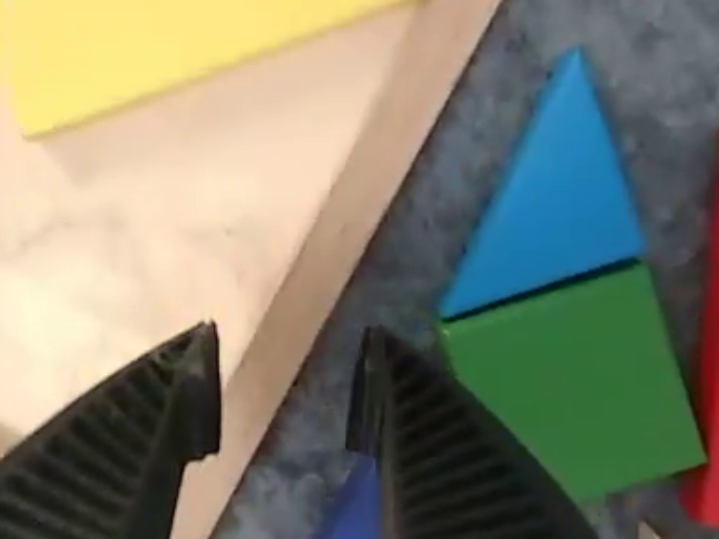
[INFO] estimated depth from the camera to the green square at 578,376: 143 millimeters
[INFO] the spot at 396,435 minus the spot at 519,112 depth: -37 millimeters
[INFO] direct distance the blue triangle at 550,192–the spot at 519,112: 15 millimeters
